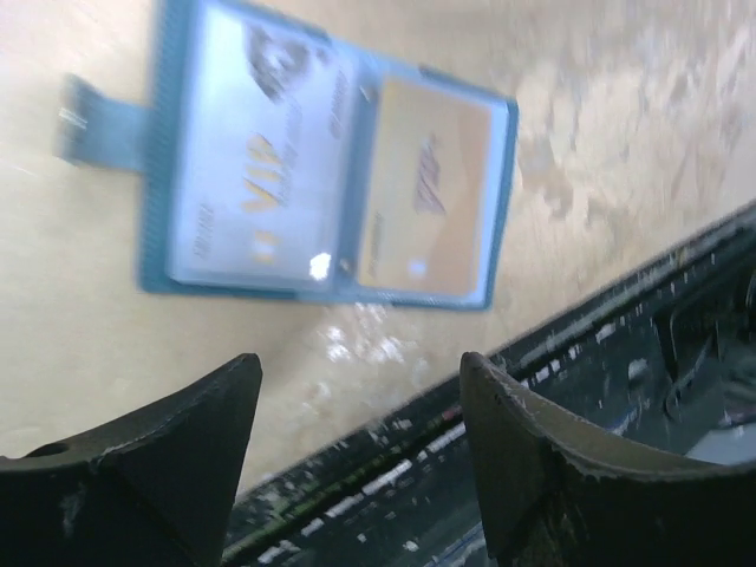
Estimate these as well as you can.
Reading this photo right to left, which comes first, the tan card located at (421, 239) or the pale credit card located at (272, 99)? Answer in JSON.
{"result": "the tan card"}
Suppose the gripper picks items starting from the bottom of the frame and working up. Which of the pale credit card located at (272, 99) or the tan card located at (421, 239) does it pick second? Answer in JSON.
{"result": "the pale credit card"}
